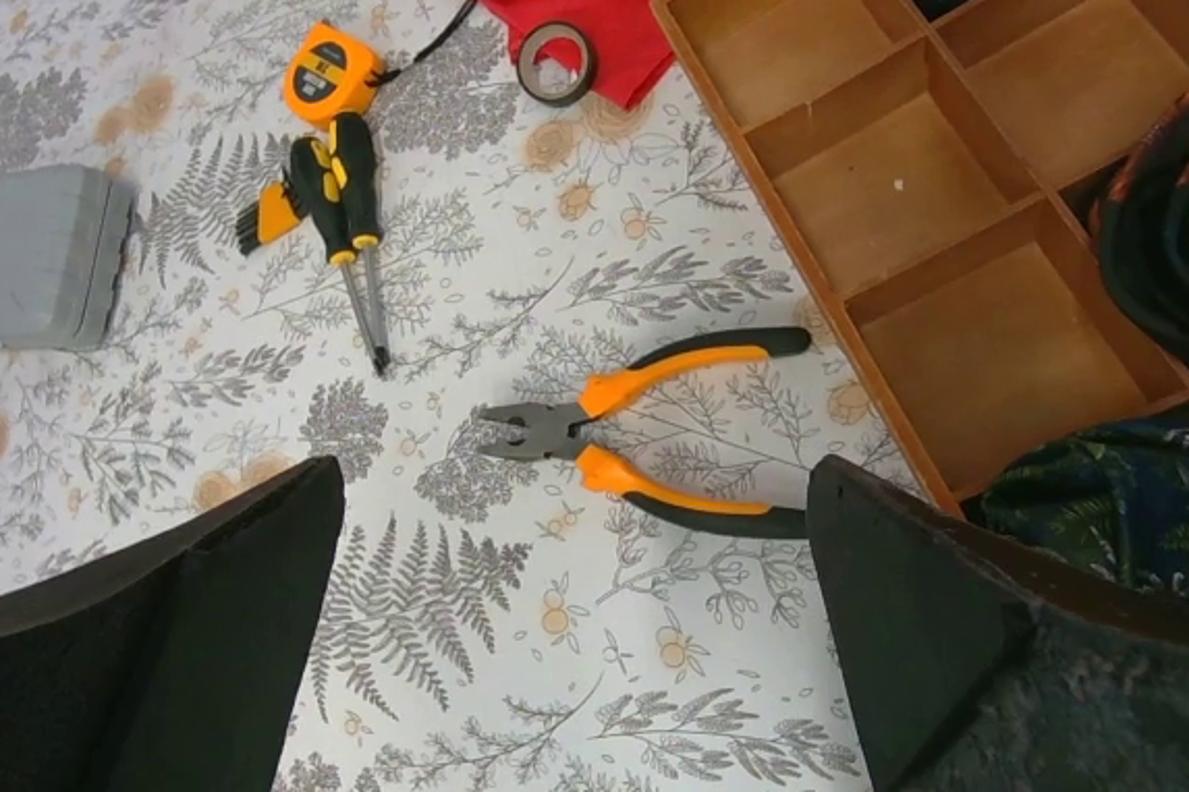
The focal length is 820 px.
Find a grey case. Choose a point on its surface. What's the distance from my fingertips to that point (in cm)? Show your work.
Where the fingertips would meet: pixel (572, 475), depth: about 14.9 cm
Grey case: pixel (13, 256), depth: about 52.7 cm
Ahead = object depth - fingertip depth = 52.7 - 14.9 = 37.8 cm
Right of the fingertips: about -36.8 cm
Down from the fingertips: about -9.6 cm
Straight-line distance = sqrt(ahead^2 + right^2 + down^2) = sqrt(37.8^2 + (-36.8)^2 + (-9.6)^2) = 53.6 cm
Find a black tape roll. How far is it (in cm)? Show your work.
Pixel: (552, 32)
Edge pixels: (536, 99), (578, 30)
Size in pixels = sqrt((578 - 536)^2 + (99 - 30)^2) = 81 px
Physical size: about 4.1 cm
Distance = focal length * physical size / size in pixels = 820 * 4.1 / 81 = 41.5 cm
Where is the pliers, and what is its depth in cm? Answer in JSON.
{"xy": [548, 432], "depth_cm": 38.2}
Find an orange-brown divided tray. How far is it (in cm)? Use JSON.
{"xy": [916, 152], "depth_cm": 35.5}
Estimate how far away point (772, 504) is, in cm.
35.1
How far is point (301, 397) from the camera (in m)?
0.466
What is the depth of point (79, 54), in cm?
63.0
